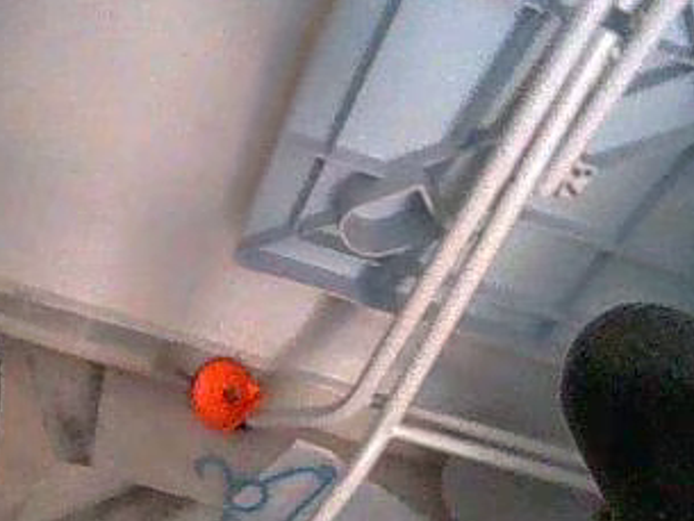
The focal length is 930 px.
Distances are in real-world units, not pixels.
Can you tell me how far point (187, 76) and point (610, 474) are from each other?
3.127 ft

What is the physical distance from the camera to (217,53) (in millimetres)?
991

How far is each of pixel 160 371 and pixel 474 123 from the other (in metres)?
0.533

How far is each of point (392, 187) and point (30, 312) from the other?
0.506 meters

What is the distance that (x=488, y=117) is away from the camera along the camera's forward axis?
924 millimetres

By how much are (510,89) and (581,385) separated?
83.1 centimetres

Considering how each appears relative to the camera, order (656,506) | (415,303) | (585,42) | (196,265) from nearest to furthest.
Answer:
(656,506), (585,42), (415,303), (196,265)

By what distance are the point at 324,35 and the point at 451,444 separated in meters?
0.463

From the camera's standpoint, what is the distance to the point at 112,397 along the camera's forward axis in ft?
3.786

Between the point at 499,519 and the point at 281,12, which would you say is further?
the point at 499,519

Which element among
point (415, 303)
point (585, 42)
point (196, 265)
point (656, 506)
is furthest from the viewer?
point (196, 265)

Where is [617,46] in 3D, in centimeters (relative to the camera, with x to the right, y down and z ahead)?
(23.1, -18.5, 84.5)

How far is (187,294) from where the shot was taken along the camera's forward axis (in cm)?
115.8

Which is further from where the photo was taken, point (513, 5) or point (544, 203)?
point (544, 203)

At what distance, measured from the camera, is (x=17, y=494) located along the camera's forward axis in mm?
979

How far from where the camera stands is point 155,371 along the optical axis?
1201mm

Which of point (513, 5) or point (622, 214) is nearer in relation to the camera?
point (513, 5)

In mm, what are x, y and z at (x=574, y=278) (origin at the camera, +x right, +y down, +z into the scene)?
(245, 20, 1055)

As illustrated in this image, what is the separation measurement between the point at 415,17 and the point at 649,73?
0.223 meters

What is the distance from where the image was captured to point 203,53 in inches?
38.99

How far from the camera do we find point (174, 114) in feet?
3.370

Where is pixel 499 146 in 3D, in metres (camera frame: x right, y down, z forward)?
(0.135, -0.102, 0.865)

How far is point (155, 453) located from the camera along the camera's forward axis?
1103 mm
